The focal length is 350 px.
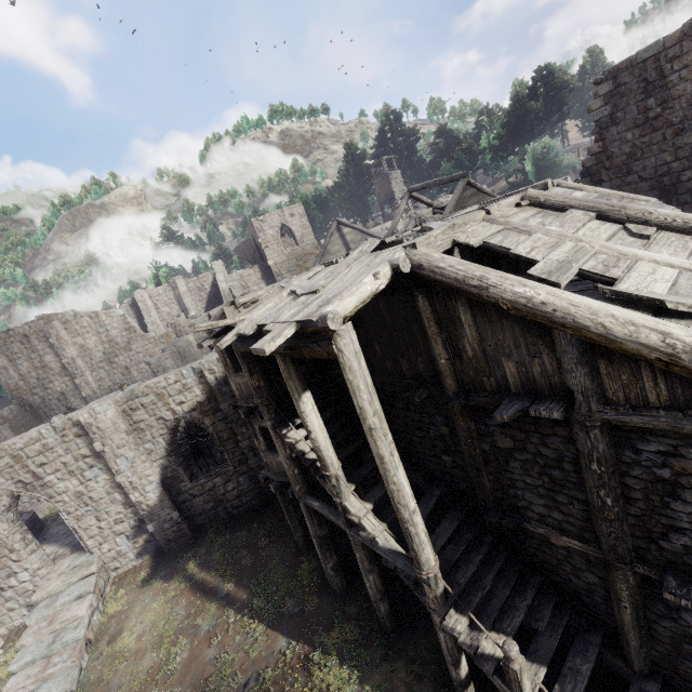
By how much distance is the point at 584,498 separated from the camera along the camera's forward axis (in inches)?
238

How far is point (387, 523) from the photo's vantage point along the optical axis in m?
8.03

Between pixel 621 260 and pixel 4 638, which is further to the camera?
pixel 4 638

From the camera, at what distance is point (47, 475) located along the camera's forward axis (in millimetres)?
14062

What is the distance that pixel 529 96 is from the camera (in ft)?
172

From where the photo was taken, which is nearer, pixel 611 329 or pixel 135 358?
pixel 611 329

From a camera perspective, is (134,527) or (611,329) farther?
(134,527)

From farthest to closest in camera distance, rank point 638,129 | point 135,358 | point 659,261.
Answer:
point 135,358
point 638,129
point 659,261

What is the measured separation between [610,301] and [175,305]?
43.4 m

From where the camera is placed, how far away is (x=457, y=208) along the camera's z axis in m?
20.9

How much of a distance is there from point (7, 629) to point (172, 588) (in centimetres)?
770

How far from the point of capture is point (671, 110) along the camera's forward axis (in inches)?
498

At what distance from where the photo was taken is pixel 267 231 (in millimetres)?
37562

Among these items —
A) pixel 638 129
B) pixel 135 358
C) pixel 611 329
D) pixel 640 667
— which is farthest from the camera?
pixel 135 358

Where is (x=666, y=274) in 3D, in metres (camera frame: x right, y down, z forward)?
(5.28, -1.19, 5.70)

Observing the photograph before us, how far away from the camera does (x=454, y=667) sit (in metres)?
7.38

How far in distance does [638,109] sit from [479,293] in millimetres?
14529

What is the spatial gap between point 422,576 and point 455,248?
9.13m

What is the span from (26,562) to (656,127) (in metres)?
30.6

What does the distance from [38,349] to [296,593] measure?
105 ft

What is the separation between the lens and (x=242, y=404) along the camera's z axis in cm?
1095

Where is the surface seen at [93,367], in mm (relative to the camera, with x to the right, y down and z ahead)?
(-22985, 1920, 31500)

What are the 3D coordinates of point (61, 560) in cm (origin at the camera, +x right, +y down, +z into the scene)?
(-1271, 957, 1543)
